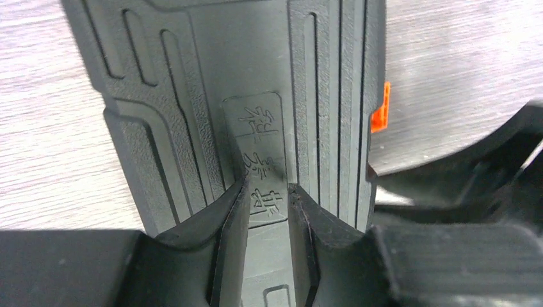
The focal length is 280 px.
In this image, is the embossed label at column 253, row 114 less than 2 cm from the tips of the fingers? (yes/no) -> no
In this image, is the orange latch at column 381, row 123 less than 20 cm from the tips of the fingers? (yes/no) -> yes
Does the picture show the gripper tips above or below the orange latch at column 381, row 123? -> below
